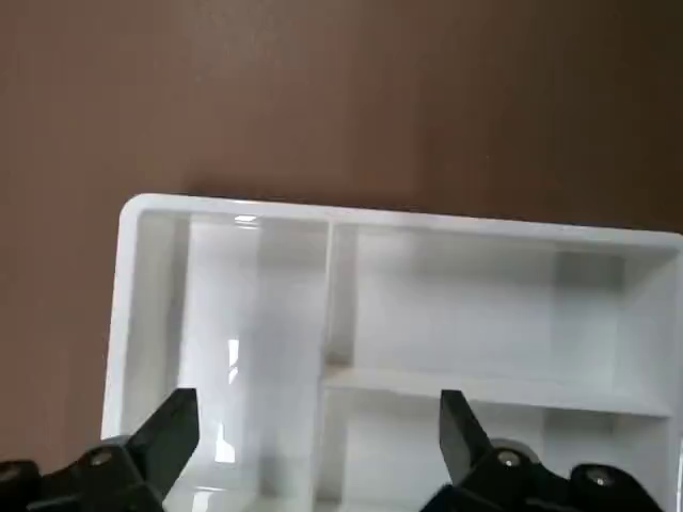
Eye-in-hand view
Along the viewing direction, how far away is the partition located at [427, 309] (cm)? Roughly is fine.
Along the camera's viewing axis, the partition located at [427, 309] is 20cm out.
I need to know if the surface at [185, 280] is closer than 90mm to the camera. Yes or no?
No
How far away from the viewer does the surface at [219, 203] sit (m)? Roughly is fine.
The camera sees the surface at [219, 203] at a depth of 0.18m.
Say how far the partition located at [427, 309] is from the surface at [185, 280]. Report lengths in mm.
The estimated distance from the surface at [185, 280] to the partition located at [427, 309] is 119mm.
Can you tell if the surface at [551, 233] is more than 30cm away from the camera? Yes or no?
No
